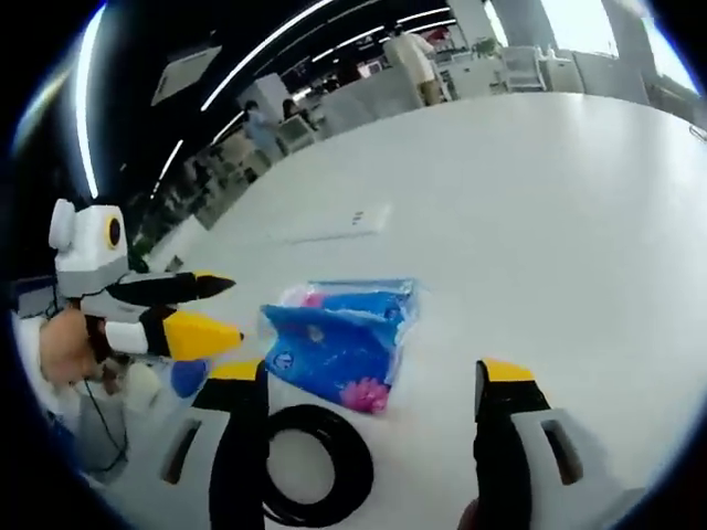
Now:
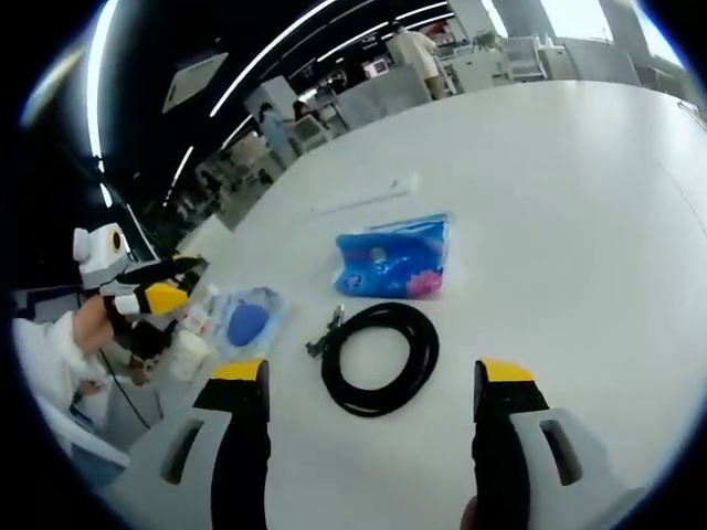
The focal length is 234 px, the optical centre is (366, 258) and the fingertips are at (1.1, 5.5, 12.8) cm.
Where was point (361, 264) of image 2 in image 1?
[295, 340]
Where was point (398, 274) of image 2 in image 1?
[335, 370]
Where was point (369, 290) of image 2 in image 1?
[301, 379]
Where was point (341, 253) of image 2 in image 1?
[272, 324]
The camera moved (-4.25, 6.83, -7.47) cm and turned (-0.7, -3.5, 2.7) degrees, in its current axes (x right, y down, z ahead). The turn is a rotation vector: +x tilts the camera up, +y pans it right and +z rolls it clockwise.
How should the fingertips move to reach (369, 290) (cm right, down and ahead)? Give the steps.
In image 1: (301, 379)
Lens distortion: too large to triangulate
Depth by eye ≈ 24.9 cm
Right of the camera = (x - centre x) × depth / focal length = (369 - 366) × 24.9 / 234 = 0.3 cm
Down from the camera = (y - centre y) × depth / focal length = (290 - 258) × 24.9 / 234 = 3.4 cm
From the fingertips = (right, down, depth) - fingertips = (0.3, 3.4, 24.9) - (1.1, 5.5, 12.8) = (-0.8, -2.1, 12.1) cm
If I closed now, would that point be between the fingertips? no
